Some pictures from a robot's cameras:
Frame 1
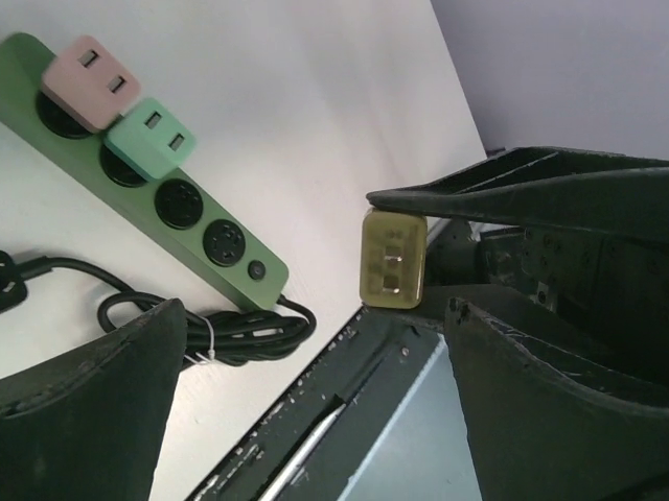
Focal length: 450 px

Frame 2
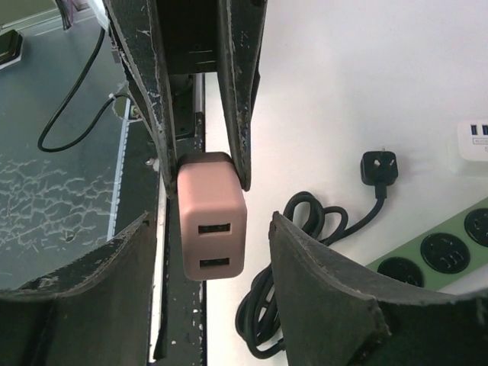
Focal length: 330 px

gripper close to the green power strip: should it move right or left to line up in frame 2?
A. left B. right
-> B.
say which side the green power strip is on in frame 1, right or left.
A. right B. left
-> B.
